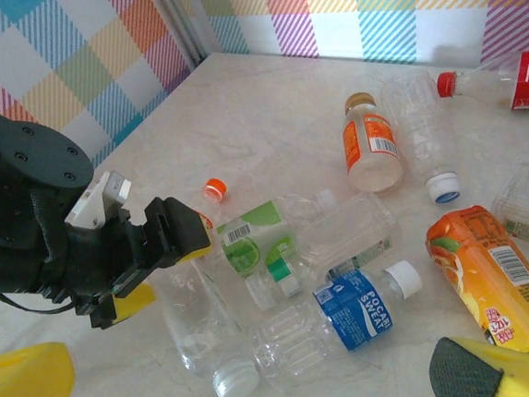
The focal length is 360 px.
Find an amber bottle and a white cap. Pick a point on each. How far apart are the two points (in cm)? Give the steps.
Amber bottle: at (372, 144), depth ≈ 40.0 cm
White cap: at (236, 379), depth ≈ 33.4 cm
Difference in the image plane ≈ 27.5 cm
Depth difference = 40.0 − 33.4 = 6.6 cm
Distance = √(difference in the image plane² + depth difference²) = √(27.5² + 6.6²) = 28.3 cm
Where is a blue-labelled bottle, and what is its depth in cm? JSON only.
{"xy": [353, 310], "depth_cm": 30.4}
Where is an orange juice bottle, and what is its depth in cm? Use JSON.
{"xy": [480, 277], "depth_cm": 28.5}
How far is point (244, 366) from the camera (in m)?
0.341
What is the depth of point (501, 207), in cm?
32.8
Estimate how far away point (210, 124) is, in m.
0.659
